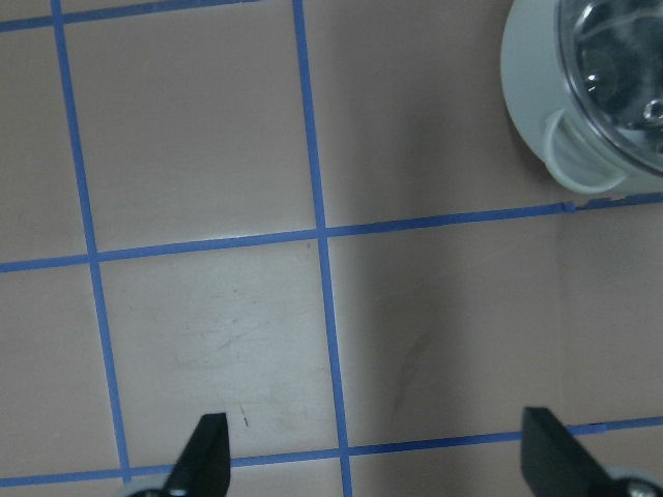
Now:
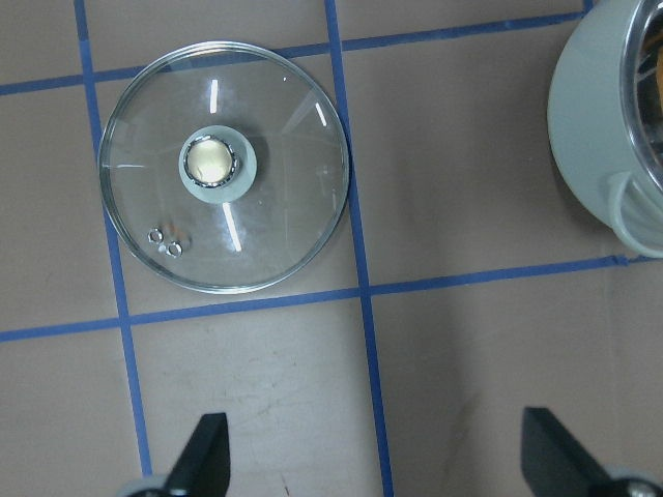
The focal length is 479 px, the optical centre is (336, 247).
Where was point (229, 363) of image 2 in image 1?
[192, 300]
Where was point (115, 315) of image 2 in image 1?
[84, 251]
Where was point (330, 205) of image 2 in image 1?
[290, 149]
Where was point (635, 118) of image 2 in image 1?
[567, 55]
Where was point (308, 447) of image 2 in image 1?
[266, 381]
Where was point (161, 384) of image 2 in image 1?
[127, 318]
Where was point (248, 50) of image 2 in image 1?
out of view
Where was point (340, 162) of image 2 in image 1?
[299, 106]
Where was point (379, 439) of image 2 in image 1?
[334, 374]
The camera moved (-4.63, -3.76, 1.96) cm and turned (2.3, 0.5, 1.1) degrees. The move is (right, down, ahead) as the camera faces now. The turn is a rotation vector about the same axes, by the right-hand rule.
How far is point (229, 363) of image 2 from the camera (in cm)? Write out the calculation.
In image 1: (192, 300)
Lens distortion: small
Without the rotation = (192, 300) rotated by (-2.3, -0.5, -1.1) degrees = (188, 323)
Parallax in x = 188 − 229 = -41 px
Pixels from centre = 188 − 336 = -148 px
Depth = (focal length × move right − pixels from centre × move ahead) / parallax = (479 × (-4.63) − (-148) × 1.96) / (-41) = (-2217.77 − (-290.08)) / (-41) = -1927.69 / (-41) = 47.0 cm
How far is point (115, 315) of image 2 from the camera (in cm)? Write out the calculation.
In image 1: (84, 251)
Lens distortion: small
Without the rotation = (84, 251) rotated by (-2.3, -0.5, -1.1) degrees = (79, 275)
Parallax in y = 275 − 315 = -40 px
Pixels from centre = 275 − 247 = 28 px
Depth = (focal length × move down − pixels from centre × move ahead) / parallax = (479 × (-3.76) − 28 × 1.96) / (-40) = (-1801.04 − 54.88) / (-40) = -1855.92 / (-40) = 46.4 cm
